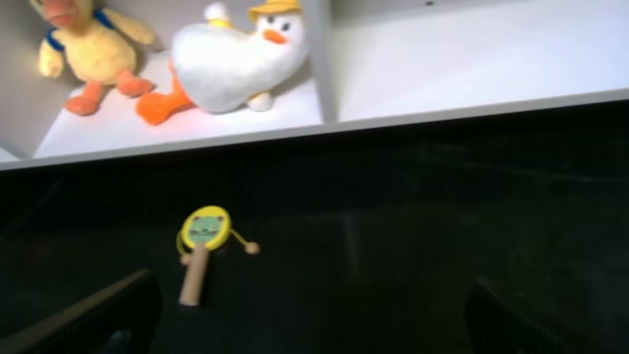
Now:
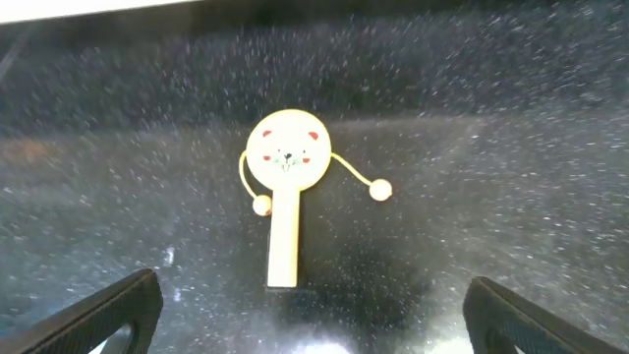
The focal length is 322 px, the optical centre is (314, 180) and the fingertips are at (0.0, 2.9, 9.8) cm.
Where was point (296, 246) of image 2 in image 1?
[202, 281]
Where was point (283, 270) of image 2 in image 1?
[189, 293]
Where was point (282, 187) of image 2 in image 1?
[198, 247]
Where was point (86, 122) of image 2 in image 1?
[96, 221]
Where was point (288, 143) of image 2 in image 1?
[206, 223]
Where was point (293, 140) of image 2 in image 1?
[209, 221]
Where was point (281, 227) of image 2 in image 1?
[194, 268]
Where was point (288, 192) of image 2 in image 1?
[201, 249]
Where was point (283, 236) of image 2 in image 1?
[194, 273]
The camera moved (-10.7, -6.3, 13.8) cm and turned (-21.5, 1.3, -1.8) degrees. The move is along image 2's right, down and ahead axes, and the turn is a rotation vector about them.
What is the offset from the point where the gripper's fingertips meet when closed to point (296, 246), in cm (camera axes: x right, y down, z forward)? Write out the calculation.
In image 1: (202, 281)
Lens distortion: small
Corrected for the turn = (202, 281) rotated by (21.5, -1.3, 1.8) degrees = (197, 154)
Parallax in x = 197 - 296 = -99 px
Pixels from centre = 197 - 314 = -117 px
Depth = (focal length * move right - pixels from centre * move ahead) / parallax = (322 * (-10.7) - (-117) * 13.8) / (-99) = (-3445.4 - (-1614.6)) / (-99) = -1830.8 / (-99) = 18.5 cm
Right of the camera = (x - centre x) * depth / focal length = (296 - 314) * 18.5 / 322 = -1.0 cm
Down from the camera = (y - centre y) * depth / focal length = (246 - 180) * 18.5 / 322 = 3.8 cm
From the fingertips = (right, down, depth) - fingertips = (-1.0, 3.8, 18.5) - (0.0, 2.9, 9.8) = (-1.0, 0.9, 8.7) cm
If I closed now, would that point be between the fingertips? no
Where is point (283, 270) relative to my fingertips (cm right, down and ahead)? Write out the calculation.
In image 1: (189, 293)
Lens distortion: small
Corrected for the turn = (189, 293) rotated by (21.5, -1.3, 1.8) degrees = (186, 164)
Parallax in y = 164 - 270 = -106 px
Pixels from centre = 164 - 180 = -16 px
Depth = (focal length * move down - pixels from centre * move ahead) / parallax = (322 * (-6.3) - (-16) * 13.8) / (-106) = (-2028.6 - (-220.8)) / (-106) = -1807.8 / (-106) = 17.1 cm
Right of the camera = (x - centre x) * depth / focal length = (283 - 314) * 17.1 / 322 = -1.6 cm
Down from the camera = (y - centre y) * depth / focal length = (270 - 180) * 17.1 / 322 = 4.8 cm
From the fingertips = (right, down, depth) - fingertips = (-1.6, 4.8, 17.1) - (0.0, 2.9, 9.8) = (-1.6, 1.9, 7.3) cm
If I closed now, would that point be between the fingertips? no
